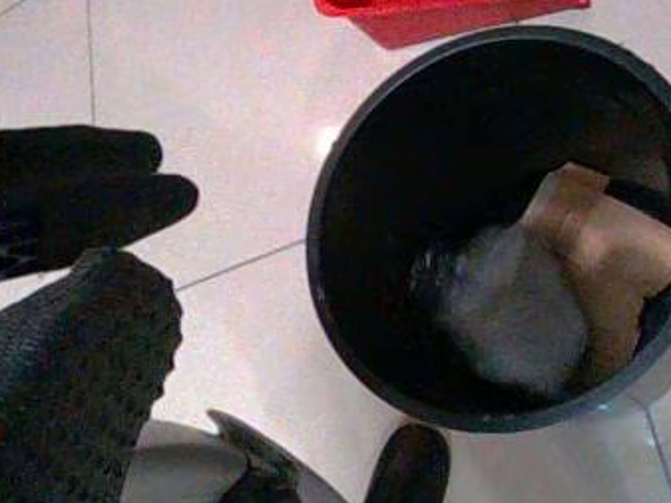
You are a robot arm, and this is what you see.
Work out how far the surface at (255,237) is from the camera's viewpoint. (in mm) 867 mm
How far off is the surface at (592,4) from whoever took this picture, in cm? 74.8 cm
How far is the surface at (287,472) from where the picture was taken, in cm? 43.6 cm
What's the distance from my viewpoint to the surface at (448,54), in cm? 52.1 cm
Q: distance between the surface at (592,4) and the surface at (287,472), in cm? 54.4 cm
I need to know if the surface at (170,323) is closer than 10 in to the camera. yes
